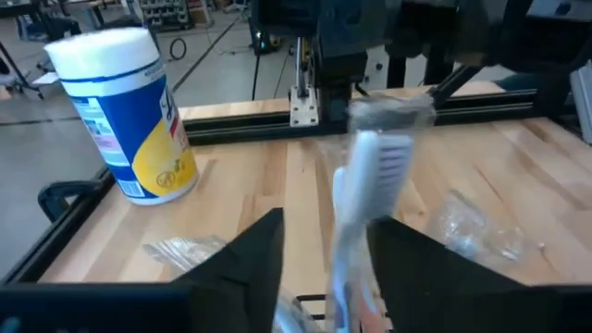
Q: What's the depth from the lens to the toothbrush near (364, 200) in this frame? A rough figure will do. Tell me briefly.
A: The depth is 0.11 m.
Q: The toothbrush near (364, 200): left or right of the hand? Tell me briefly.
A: Looks like right.
